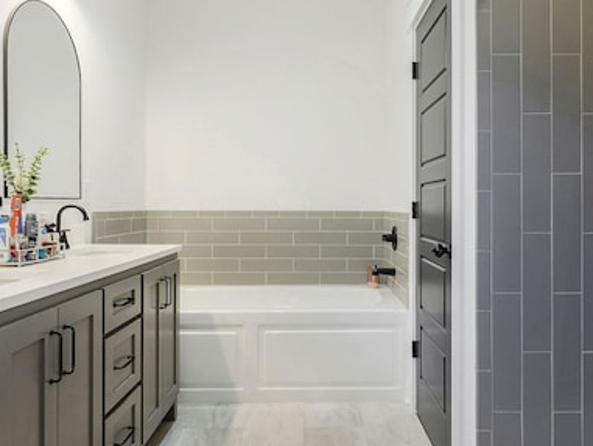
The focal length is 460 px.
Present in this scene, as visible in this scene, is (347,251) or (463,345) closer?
(463,345)

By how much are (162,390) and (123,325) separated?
62 centimetres

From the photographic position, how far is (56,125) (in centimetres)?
238

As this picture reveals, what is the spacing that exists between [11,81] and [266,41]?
76.0 inches

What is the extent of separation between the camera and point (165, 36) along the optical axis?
11.5 feet

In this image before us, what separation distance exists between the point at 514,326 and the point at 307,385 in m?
1.50

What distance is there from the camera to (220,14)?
137 inches

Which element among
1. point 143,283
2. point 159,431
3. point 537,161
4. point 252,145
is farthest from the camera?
point 252,145

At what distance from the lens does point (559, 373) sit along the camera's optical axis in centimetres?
160

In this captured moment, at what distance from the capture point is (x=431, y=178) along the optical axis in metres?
2.22

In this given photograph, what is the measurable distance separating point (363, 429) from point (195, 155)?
2246 mm

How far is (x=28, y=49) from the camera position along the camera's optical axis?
2.14m

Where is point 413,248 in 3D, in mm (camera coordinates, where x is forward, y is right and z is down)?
(2602, 674, 146)

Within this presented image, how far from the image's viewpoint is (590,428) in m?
1.59

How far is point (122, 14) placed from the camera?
3103 millimetres

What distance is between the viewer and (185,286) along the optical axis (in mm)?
3521

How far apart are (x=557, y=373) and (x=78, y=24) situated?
2.86 m

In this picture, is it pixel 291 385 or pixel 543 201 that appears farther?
pixel 291 385

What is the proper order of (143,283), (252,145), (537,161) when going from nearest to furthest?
1. (537,161)
2. (143,283)
3. (252,145)

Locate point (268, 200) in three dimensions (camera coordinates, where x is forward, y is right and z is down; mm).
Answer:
(3528, -209, -176)

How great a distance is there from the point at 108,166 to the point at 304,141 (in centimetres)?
139

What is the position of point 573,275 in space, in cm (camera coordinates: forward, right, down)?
(158, 98, 18)

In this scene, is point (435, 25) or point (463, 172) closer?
point (463, 172)
